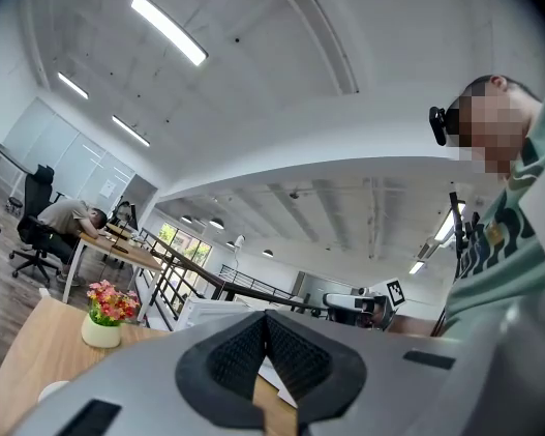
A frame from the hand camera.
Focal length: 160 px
depth at the point at (x=153, y=120):
10.8 ft.
depth at the point at (x=202, y=239):
20.2 ft.
depth at the point at (x=188, y=178):
10.8 ft.
depth at the point at (x=237, y=177):
6.1 ft.
depth at the point at (x=197, y=156):
13.2 ft.
